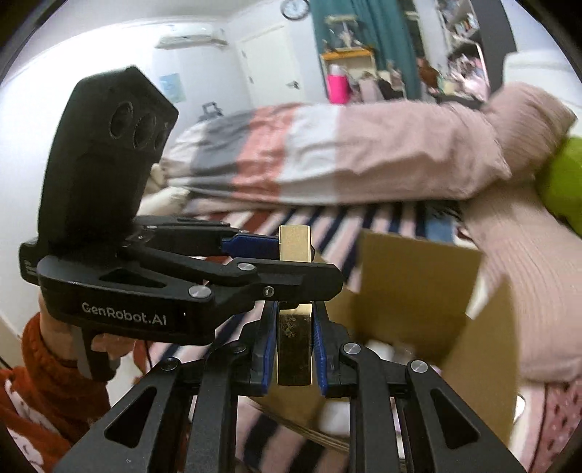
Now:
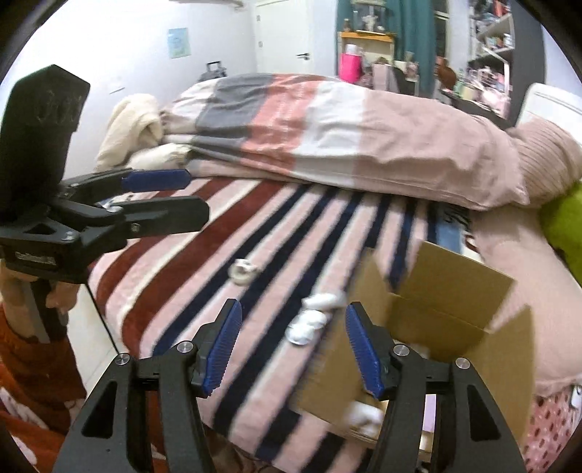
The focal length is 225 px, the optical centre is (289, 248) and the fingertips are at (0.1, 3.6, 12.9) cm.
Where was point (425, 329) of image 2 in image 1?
[401, 325]
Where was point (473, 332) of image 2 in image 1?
[453, 322]
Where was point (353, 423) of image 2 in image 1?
[328, 427]
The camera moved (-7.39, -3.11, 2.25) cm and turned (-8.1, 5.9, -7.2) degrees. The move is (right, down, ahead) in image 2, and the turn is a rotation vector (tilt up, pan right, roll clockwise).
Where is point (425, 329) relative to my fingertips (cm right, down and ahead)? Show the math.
Same point in image 1: (401, 325)
Lens distortion: too large to triangulate
Depth ≈ 22.7 cm
Right of the camera ≈ 16.8 cm
Down from the camera ≈ 10.1 cm
From the fingertips = (right, down, depth) - fingertips = (16.8, 10.1, 22.7) - (0.1, 3.6, 12.9) = (16.7, 6.5, 9.8) cm
Is that point where the fingertips would close? no
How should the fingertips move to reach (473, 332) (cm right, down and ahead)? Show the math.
Same point in image 1: (453, 322)
Lens distortion: too large to triangulate
Depth ≈ 18.3 cm
Right of the camera ≈ 21.6 cm
Down from the camera ≈ 9.9 cm
From the fingertips = (right, down, depth) - fingertips = (21.6, 9.9, 18.3) - (0.1, 3.6, 12.9) = (21.5, 6.3, 5.4) cm
Is that point where the fingertips would close? no
